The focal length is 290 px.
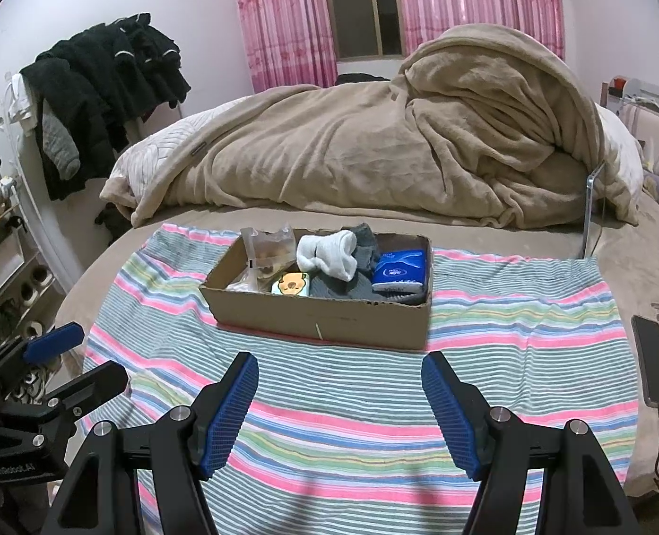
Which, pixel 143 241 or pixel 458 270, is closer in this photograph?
pixel 458 270

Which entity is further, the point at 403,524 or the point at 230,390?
the point at 403,524

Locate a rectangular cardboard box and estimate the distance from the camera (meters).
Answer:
(325, 319), 0.283 meters

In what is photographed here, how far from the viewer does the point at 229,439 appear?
8.0 centimetres

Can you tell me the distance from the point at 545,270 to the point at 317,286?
13.04 inches

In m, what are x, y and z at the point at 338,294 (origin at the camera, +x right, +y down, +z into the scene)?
(0.010, 0.030, 0.325)

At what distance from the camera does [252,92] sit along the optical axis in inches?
105.65

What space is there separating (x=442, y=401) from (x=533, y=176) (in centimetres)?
54.3

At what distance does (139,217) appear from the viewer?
66.8 cm

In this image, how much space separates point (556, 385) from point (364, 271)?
0.254 meters

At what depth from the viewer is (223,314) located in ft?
1.092

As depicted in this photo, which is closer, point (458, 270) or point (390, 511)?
point (390, 511)

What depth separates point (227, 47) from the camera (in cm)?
212.6

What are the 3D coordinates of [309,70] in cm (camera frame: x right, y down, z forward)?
(-20.5, -190.7, 235.3)

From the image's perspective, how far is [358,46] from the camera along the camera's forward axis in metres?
2.243

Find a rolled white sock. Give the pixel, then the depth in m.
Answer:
(328,253), 0.319 m

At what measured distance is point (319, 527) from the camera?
0.141 meters

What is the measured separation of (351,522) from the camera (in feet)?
0.461

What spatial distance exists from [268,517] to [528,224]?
0.607 meters
